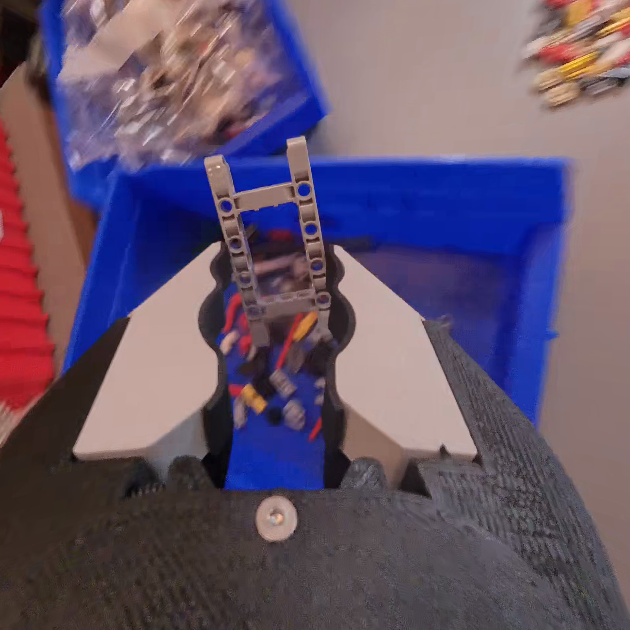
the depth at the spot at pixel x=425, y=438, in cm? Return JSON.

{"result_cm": 7.0}

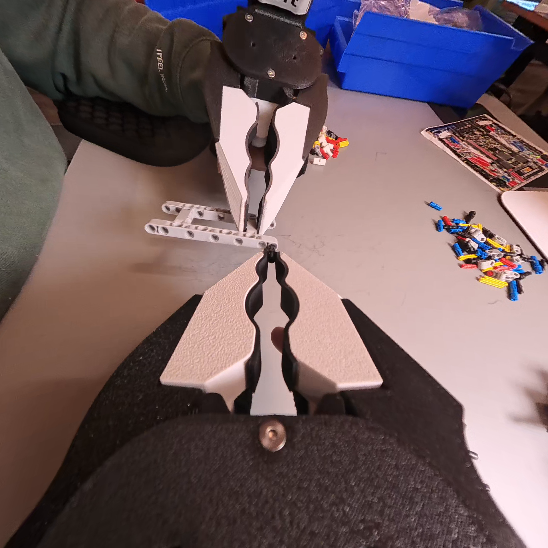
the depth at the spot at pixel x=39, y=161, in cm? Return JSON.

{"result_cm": 21.3}

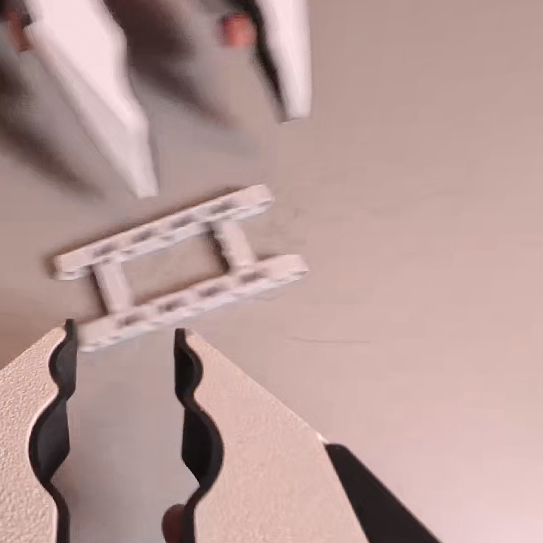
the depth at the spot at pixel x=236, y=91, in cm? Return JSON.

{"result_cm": 25.8}

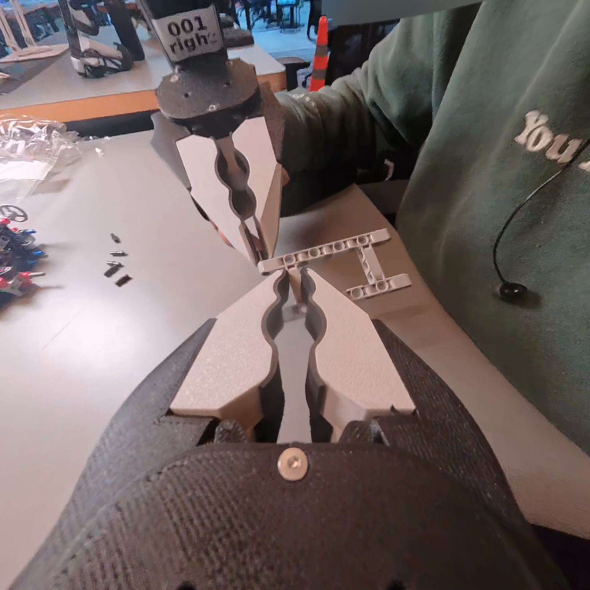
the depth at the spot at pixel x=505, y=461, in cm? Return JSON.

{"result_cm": 16.4}

